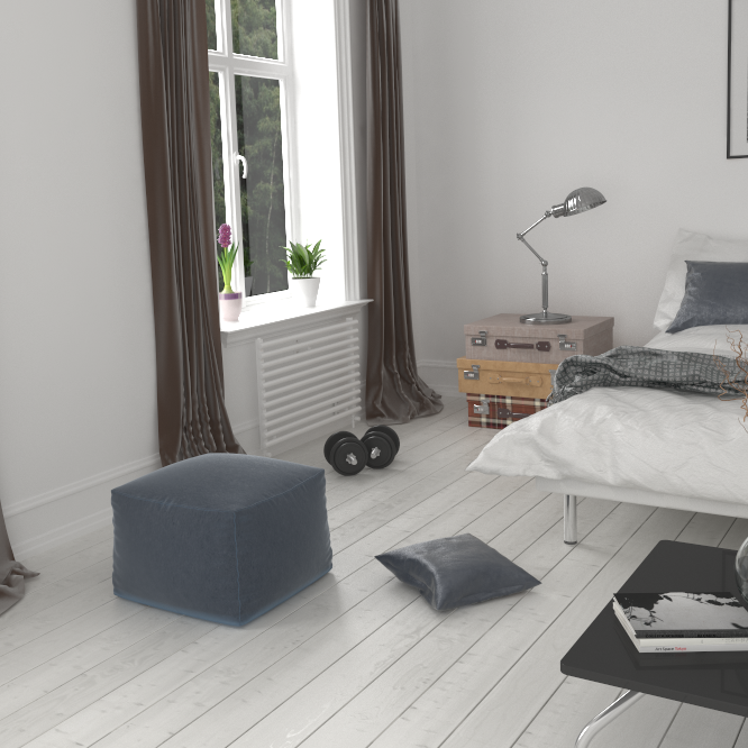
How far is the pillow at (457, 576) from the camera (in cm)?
320.7
